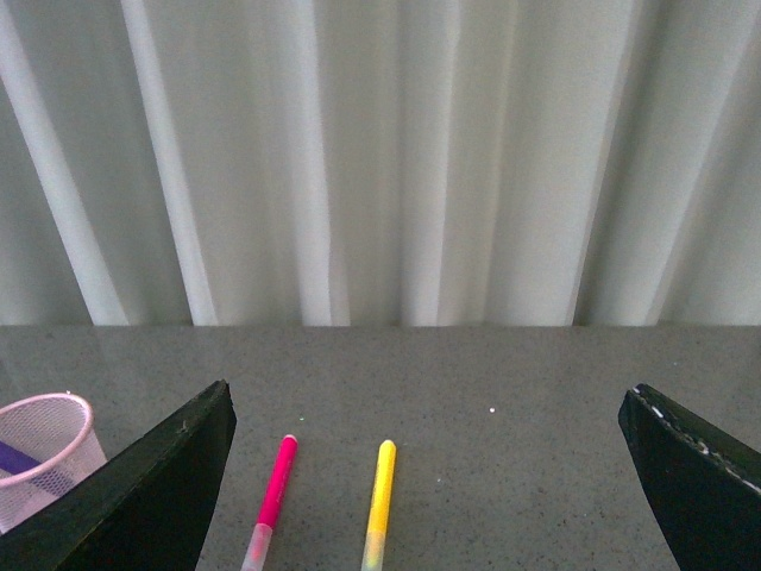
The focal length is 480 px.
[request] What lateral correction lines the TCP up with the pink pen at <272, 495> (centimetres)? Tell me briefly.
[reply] Roughly 10.0 cm to the left.
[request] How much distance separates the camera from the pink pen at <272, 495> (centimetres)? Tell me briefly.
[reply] About 39.8 cm.
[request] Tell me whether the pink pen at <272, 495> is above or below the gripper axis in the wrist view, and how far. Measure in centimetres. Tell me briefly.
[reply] Target offset 27.9 cm down.
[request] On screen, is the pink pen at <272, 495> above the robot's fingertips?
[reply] No.
